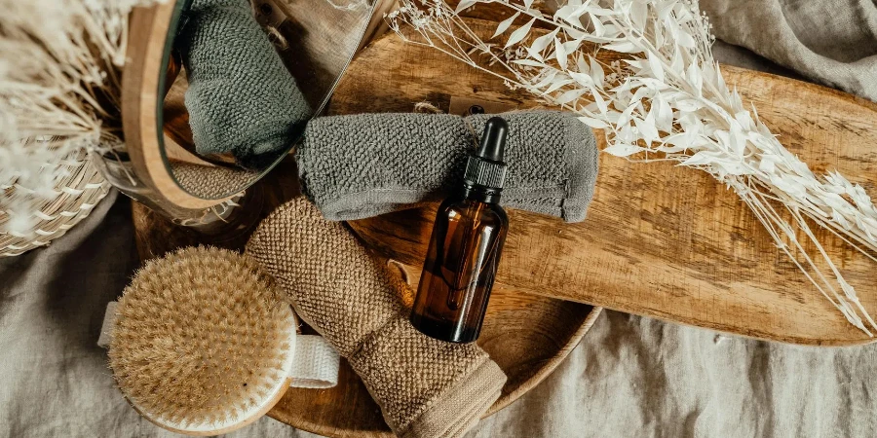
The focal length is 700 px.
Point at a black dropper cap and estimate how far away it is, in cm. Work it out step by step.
Position in the image: (488, 163)
Endpoints: (479, 200), (498, 117)
Apparent size = √((498 - 479)² + (200 - 117)²) = 85 px
Actual size ≈ 4.3 cm
Distance = focal length · actual size / apparent size = 700 · 4.3 / 85 = 35.4 cm
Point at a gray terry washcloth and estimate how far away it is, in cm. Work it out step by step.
Position in the image: (438, 161)
Endpoints: (298, 164), (596, 161)
Apparent size = √((596 - 298)² + (164 - 161)²) = 298 px
Actual size ≈ 15.7 cm
Distance = focal length · actual size / apparent size = 700 · 15.7 / 298 = 36.9 cm
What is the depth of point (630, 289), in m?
0.398
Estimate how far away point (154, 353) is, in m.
0.364
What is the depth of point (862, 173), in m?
0.415
